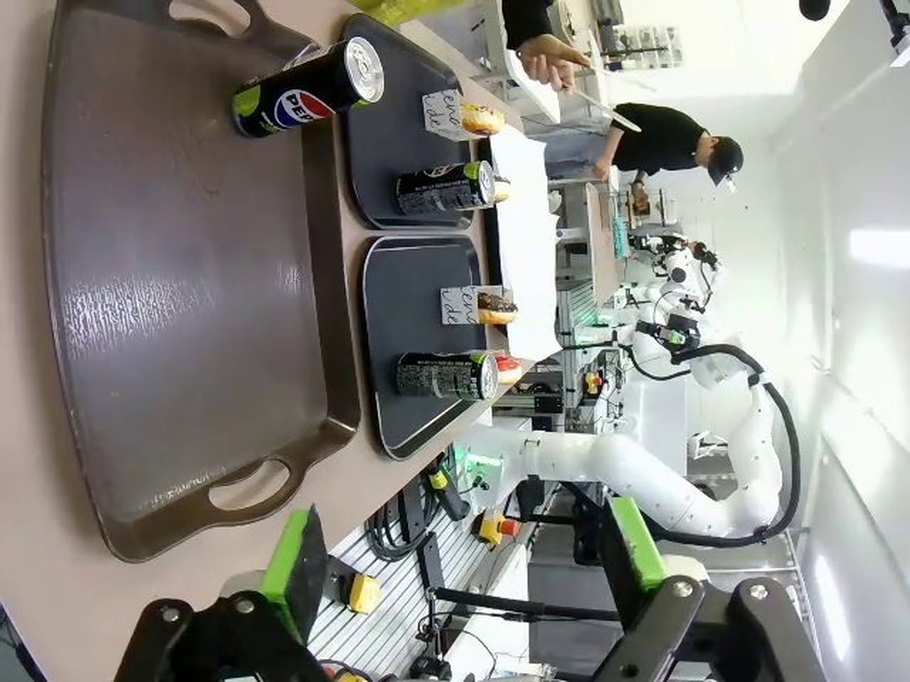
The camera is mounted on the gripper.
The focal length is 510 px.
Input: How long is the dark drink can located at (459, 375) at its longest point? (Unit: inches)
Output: 4.7 inches
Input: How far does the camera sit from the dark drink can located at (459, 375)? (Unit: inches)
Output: 23.5 inches
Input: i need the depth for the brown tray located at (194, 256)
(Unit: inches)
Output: 12.9 inches
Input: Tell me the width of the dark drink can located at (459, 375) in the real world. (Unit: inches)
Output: 2.0 inches
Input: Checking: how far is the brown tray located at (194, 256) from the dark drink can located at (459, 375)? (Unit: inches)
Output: 13.4 inches
